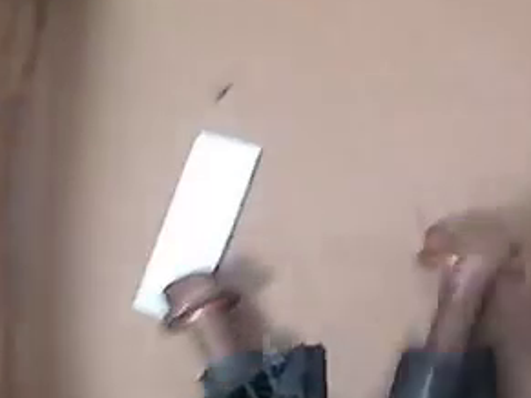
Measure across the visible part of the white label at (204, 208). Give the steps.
Actual size ~ 5.1 cm
Endpoints: (162, 322), (231, 138)
Size in pixels = sqrt((231 - 162)**2 + (322 - 138)**2) = 197 px
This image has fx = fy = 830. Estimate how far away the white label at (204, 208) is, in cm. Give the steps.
Depth = focal length * actual size / size in pixels = 830 * 5.1 / 197 = 21.5 cm
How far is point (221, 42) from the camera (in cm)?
23.0
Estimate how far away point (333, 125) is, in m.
0.221
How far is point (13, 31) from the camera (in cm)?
22.3
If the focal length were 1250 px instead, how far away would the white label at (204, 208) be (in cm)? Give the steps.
Depth = focal length * actual size / size in pixels = 1250 * 5.1 / 197 = 32.4 cm
